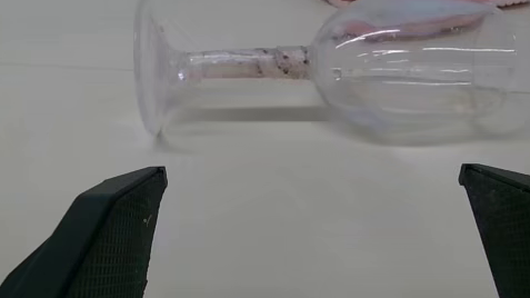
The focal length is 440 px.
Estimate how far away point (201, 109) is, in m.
0.25
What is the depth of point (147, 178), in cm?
9.3
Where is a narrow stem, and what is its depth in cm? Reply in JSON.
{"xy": [281, 61], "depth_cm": 22.6}
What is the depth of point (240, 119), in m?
0.24
